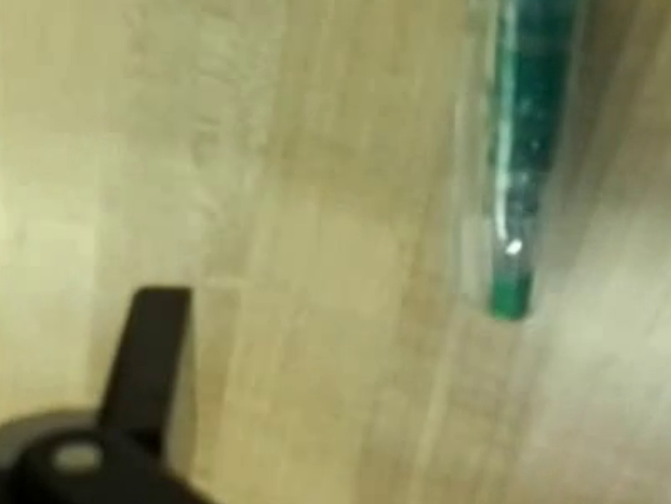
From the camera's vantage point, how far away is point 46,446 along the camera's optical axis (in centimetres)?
11.3

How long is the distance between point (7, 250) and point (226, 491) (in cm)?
6.3

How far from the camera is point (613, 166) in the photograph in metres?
0.183

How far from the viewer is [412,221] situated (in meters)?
0.198

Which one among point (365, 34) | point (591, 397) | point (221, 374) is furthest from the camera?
point (221, 374)

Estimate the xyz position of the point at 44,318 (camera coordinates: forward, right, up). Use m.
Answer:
(0.232, -0.055, -0.013)

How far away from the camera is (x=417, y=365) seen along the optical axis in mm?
213

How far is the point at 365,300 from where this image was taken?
20.8 centimetres

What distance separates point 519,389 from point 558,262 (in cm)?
2.7

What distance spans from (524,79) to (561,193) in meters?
0.024

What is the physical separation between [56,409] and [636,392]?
112 mm

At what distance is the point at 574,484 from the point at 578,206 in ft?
0.183

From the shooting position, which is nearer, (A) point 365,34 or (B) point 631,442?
(A) point 365,34

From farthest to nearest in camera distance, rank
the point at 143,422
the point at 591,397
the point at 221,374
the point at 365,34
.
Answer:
1. the point at 221,374
2. the point at 591,397
3. the point at 365,34
4. the point at 143,422

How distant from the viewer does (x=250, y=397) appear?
22.7cm

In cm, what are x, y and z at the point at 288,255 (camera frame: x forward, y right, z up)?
(20.8, -0.8, 0.0)

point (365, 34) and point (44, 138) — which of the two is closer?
point (365, 34)

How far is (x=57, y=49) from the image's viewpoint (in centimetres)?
20.0

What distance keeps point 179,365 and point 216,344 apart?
0.088 meters

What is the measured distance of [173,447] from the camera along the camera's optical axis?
132mm

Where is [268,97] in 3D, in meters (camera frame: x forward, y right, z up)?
(0.193, -0.011, 0.024)

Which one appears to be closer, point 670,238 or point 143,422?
point 143,422

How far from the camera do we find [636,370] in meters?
0.200
